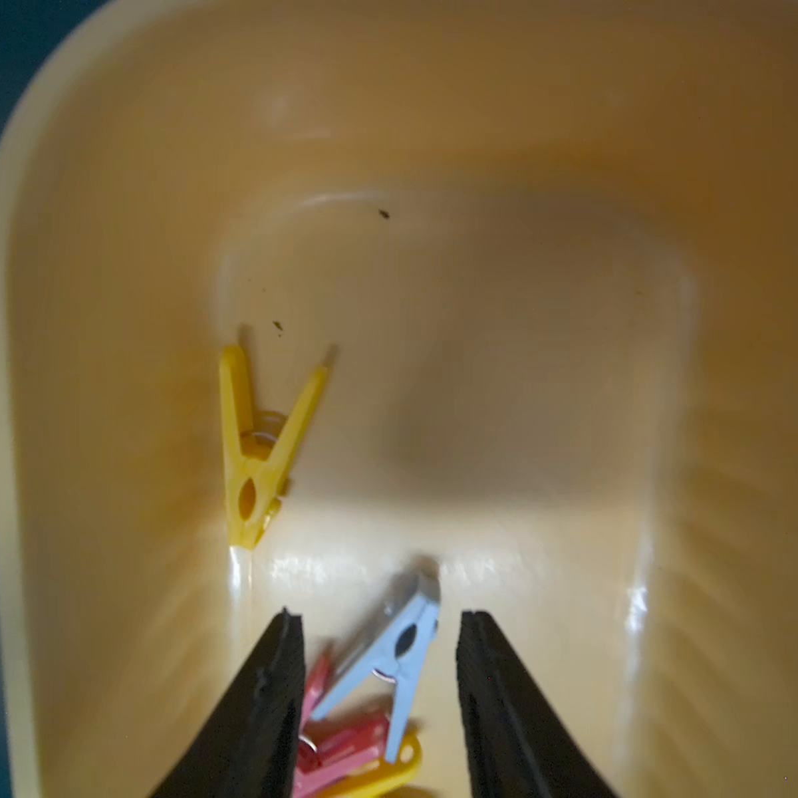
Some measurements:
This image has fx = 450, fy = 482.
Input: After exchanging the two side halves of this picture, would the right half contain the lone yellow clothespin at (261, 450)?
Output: yes
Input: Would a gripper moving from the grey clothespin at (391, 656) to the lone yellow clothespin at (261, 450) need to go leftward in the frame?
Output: yes
